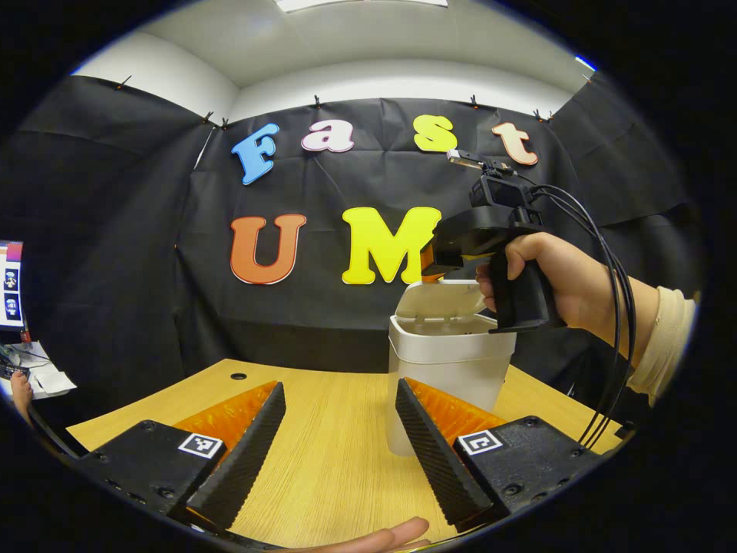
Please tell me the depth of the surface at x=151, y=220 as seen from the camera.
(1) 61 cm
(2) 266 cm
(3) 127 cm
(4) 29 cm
(1)

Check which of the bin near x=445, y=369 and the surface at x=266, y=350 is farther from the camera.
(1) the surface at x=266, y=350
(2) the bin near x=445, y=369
(1)

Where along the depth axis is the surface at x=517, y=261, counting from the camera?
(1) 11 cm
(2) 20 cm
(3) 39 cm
(2)

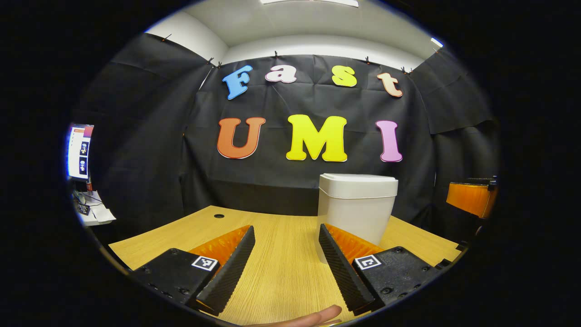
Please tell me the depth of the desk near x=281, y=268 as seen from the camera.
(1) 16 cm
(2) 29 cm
(2)

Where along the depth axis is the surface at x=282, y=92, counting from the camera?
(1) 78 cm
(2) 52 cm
(1)

